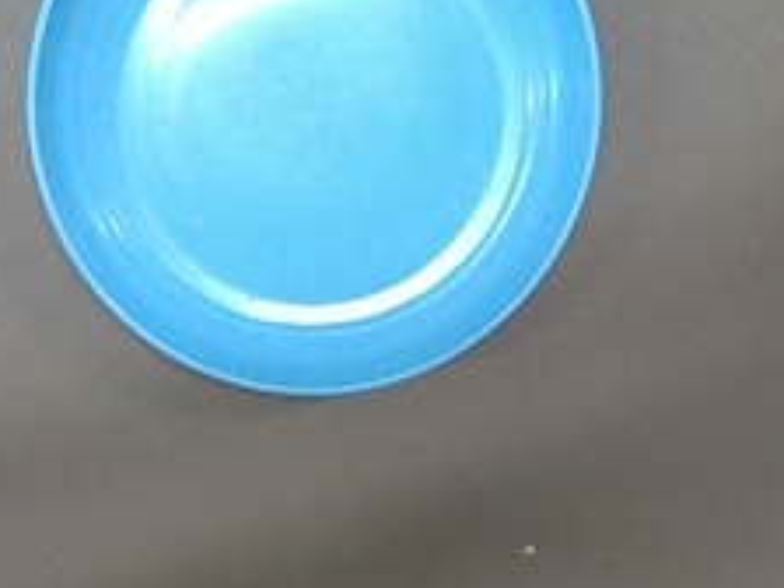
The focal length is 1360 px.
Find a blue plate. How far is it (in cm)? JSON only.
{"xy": [316, 78], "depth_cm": 48.1}
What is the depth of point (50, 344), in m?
0.511
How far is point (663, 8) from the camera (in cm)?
48.7
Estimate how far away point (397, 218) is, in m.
0.495
